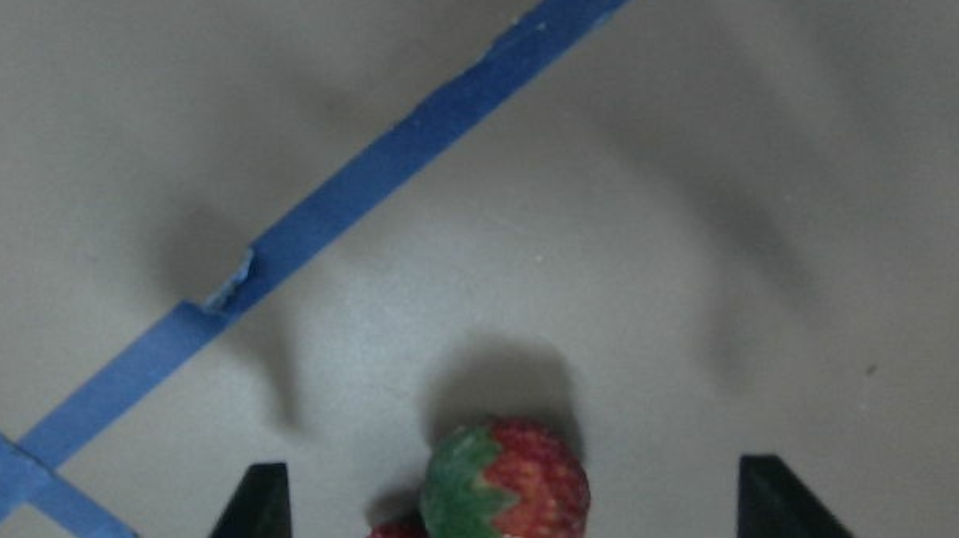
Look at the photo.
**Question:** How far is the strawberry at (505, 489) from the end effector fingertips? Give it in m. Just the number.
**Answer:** 0.025

